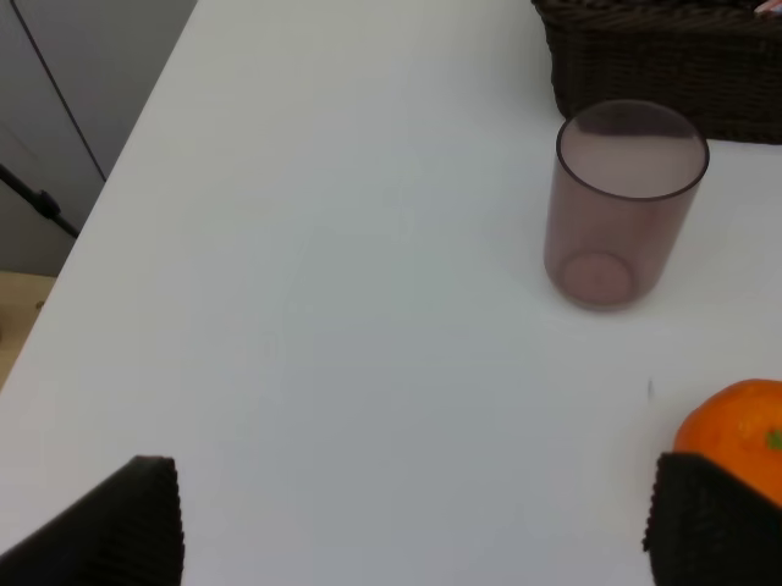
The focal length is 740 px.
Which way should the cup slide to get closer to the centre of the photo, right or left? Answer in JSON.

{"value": "left"}

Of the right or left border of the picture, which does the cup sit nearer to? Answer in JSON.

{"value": "right"}

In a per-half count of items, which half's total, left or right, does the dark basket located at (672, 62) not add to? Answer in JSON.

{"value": "left"}

